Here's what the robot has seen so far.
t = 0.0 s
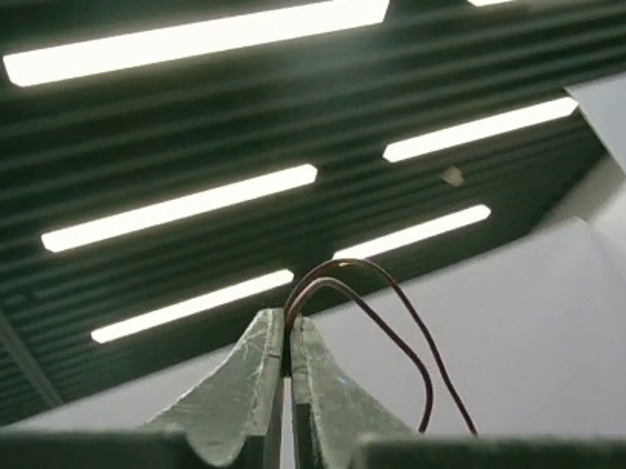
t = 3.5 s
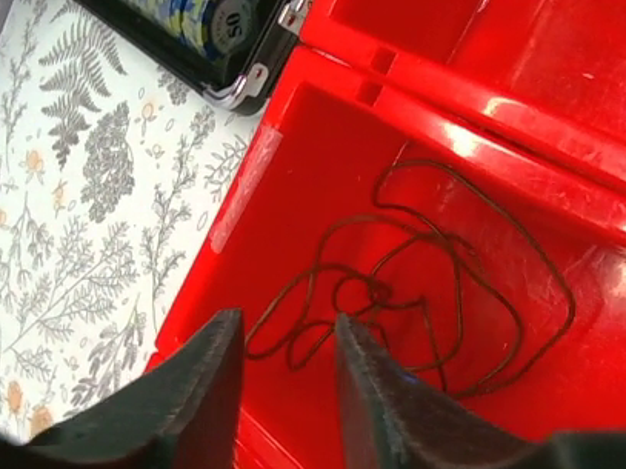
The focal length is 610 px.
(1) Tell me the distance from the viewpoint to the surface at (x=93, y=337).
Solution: around 0.37 metres
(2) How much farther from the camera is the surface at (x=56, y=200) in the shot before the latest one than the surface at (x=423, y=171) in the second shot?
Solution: 1.86 metres
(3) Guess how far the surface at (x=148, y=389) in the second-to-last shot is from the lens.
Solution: around 0.71 metres
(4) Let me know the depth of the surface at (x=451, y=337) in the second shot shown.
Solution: around 0.24 metres
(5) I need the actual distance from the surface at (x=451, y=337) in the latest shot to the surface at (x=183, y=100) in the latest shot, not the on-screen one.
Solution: around 0.20 metres
